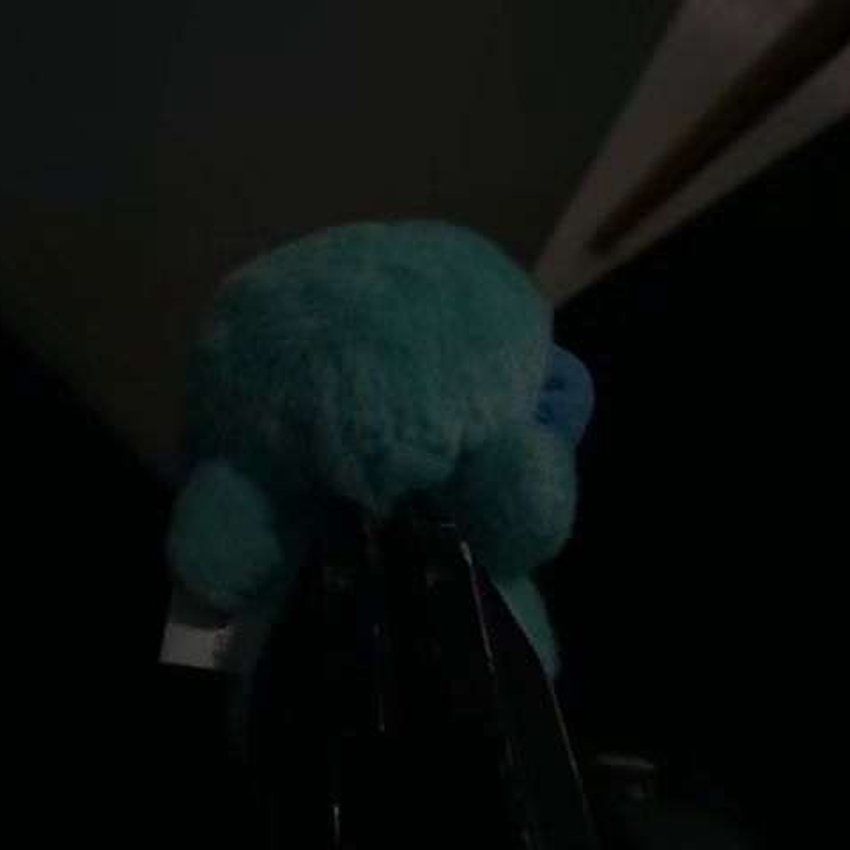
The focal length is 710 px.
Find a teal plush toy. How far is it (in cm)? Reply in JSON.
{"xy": [376, 363], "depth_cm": 10.7}
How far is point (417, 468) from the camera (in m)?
0.10
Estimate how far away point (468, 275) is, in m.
0.12
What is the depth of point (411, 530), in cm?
10.0
